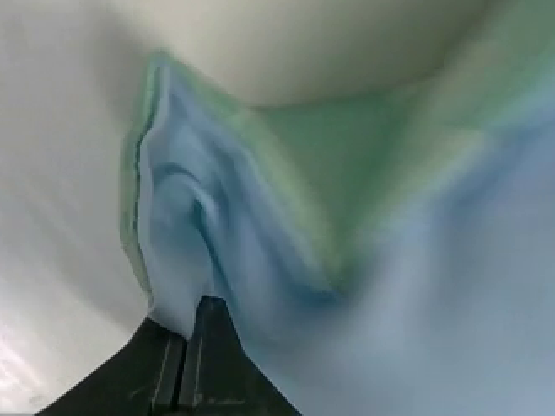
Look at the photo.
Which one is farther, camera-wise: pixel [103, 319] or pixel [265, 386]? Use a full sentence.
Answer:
Of the pair pixel [103, 319] and pixel [265, 386], the one farther out is pixel [103, 319].
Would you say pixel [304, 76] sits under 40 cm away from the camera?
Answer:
Yes.
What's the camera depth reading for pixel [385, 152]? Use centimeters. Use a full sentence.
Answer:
The distance between the lens and pixel [385, 152] is 22.9 cm.
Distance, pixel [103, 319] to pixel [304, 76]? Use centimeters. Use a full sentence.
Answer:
A string stretched from pixel [103, 319] to pixel [304, 76] would measure 11.1 cm.
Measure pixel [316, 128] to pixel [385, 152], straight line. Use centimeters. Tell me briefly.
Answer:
Straight-line distance, pixel [316, 128] to pixel [385, 152]: 2.5 cm.
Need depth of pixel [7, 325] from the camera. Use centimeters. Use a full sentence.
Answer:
The distance between the lens and pixel [7, 325] is 21.5 cm.
